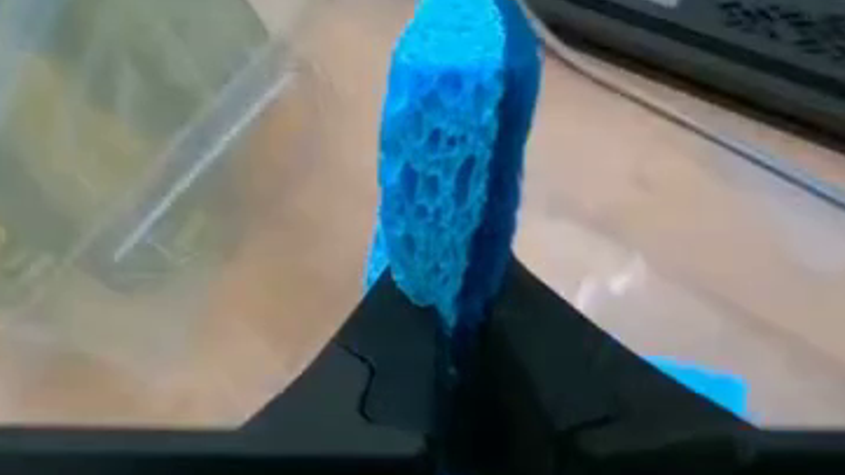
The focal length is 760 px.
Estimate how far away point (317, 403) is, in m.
0.061
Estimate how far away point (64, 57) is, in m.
0.201
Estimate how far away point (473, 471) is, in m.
0.087
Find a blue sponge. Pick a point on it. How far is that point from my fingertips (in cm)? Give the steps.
Where the fingertips would meet: pixel (435, 275), depth ~ 10.9 cm
Blue sponge: pixel (464, 66), depth ~ 7.4 cm
Forward = object depth - fingertip depth = 7.4 - 10.9 = -3.5 cm
Right of the fingertips ~ -0.1 cm
Down from the fingertips ~ -2.6 cm
Total distance = sqrt(forward**2 + right**2 + down**2) = sqrt((-3.5)**2 + (-0.1)**2 + (-2.6)**2) = 4.4 cm
